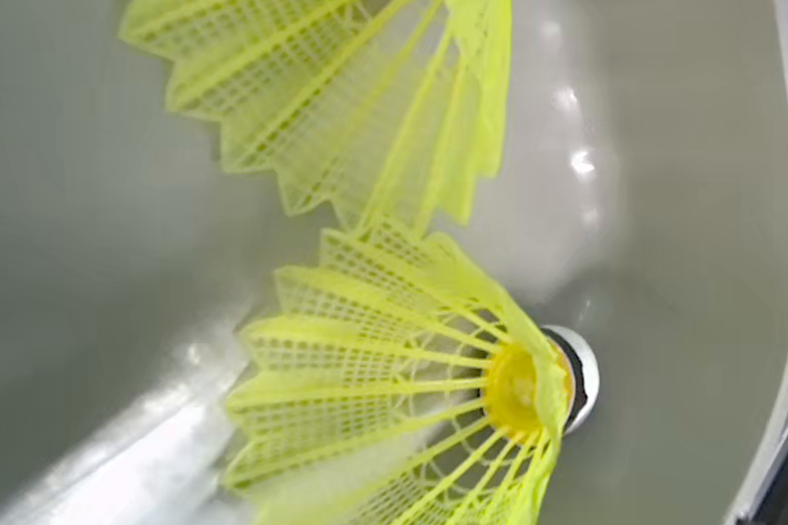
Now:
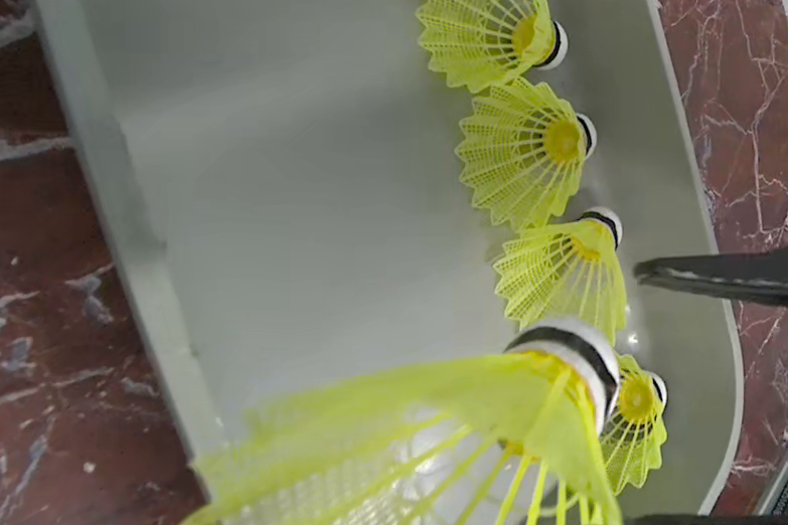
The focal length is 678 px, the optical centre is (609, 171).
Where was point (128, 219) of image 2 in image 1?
out of view
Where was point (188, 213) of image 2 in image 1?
out of view
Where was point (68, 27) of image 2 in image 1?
out of view
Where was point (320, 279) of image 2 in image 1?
out of view
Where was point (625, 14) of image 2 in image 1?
out of view
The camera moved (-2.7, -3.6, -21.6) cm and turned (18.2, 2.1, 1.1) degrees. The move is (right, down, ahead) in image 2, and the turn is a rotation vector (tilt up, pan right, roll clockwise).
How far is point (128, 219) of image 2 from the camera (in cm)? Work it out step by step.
In image 1: out of view, so can't triangulate
Depth ~ 16.3 cm
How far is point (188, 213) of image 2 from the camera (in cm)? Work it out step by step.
In image 1: out of view, so can't triangulate
Depth ~ 22.5 cm
